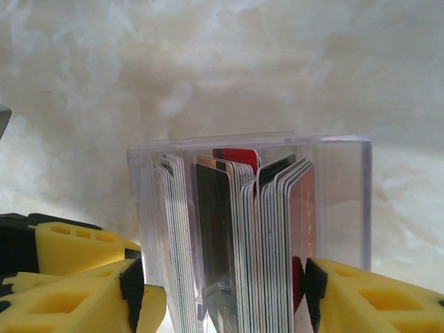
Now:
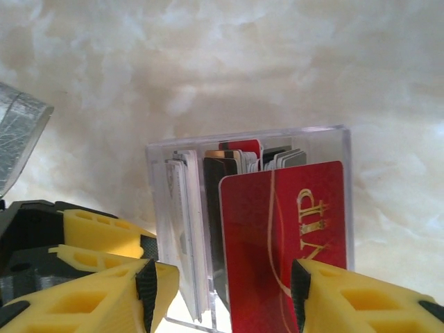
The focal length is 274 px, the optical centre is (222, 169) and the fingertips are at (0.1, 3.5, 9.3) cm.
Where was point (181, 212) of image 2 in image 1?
[167, 228]
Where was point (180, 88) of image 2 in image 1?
[174, 85]
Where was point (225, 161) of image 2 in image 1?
[216, 172]
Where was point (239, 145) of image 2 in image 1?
[235, 153]
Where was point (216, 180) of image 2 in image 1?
[208, 191]
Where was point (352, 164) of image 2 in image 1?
[372, 177]
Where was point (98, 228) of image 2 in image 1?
[76, 244]
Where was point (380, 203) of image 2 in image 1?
[406, 218]
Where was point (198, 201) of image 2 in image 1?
[185, 216]
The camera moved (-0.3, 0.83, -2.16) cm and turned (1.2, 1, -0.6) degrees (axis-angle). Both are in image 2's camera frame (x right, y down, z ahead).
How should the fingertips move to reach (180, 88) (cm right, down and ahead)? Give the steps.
Same point in image 1: (174, 85)
Lens distortion: small
With the camera's turn undone = (174, 85) rotated by (-1.2, -1, 0.6) degrees = (170, 90)
Shift in x = 170 - 180 = -10 px
Pixels from centre = 170 - 222 = -52 px
Depth = (focal length * move right - pixels from centre * move ahead) / shift = (274 * (-0.3) - (-52) * (-2.16)) / (-10) = (-82.2 - 112.32) / (-10) = -194.52 / (-10) = 19.5 cm
Right of the camera = (x - centre x) * depth / focal length = (180 - 222) * 19.5 / 274 = -3.0 cm
Down from the camera = (y - centre y) * depth / focal length = (88 - 169) * 19.5 / 274 = -5.8 cm
Offset = (right, down, depth) - fingertips = (-3.0, -5.8, 19.5) - (0.1, 3.5, 9.3) = (-3.1, -9.3, 10.2) cm
Between the fingers? no
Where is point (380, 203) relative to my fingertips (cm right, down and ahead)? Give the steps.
Same point in image 1: (406, 218)
Lens distortion: small
With the camera's turn undone = (406, 218) rotated by (-1.2, -1, 0.6) degrees = (399, 225)
Shift in y = 225 - 203 = 22 px
Pixels from centre = 225 - 169 = 56 px
Depth = (focal length * move down - pixels from centre * move ahead) / shift = (274 * 0.83 - 56 * (-2.16)) / 22 = (227.42 - (-120.96)) / 22 = 348.38 / 22 = 15.8 cm
Right of the camera = (x - centre x) * depth / focal length = (380 - 222) * 15.8 / 274 = 9.1 cm
Down from the camera = (y - centre y) * depth / focal length = (203 - 169) * 15.8 / 274 = 2.0 cm
Offset = (right, down, depth) - fingertips = (9.1, 2.0, 15.8) - (0.1, 3.5, 9.3) = (9.0, -1.5, 6.5) cm
Between the fingers? no
